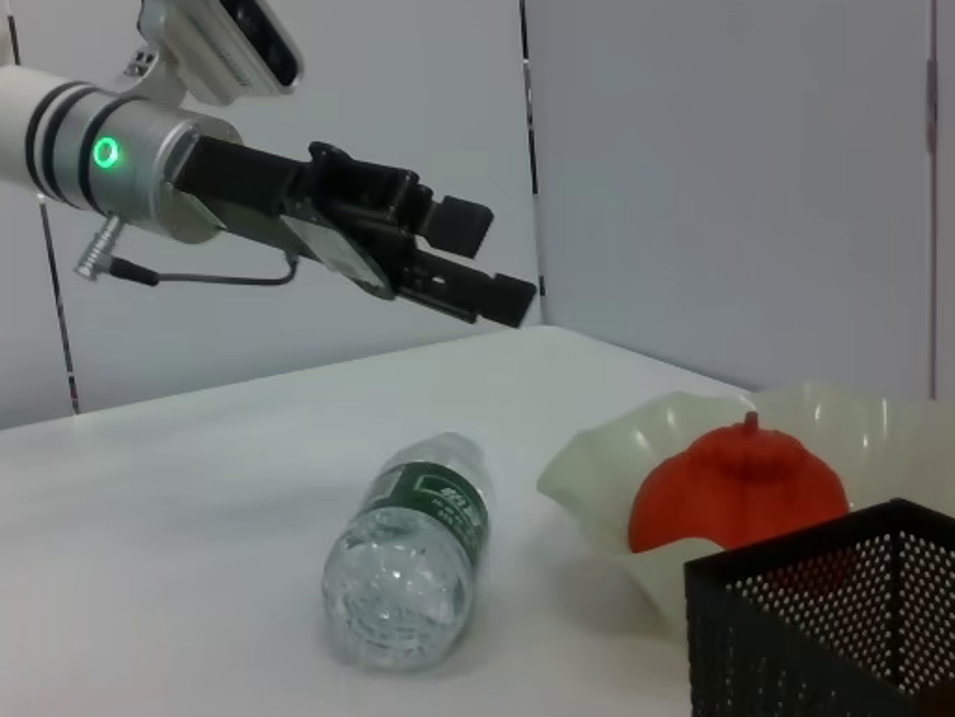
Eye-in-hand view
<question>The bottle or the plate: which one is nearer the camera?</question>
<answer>The bottle sits closer.</answer>
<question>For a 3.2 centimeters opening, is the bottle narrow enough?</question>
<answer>No.</answer>
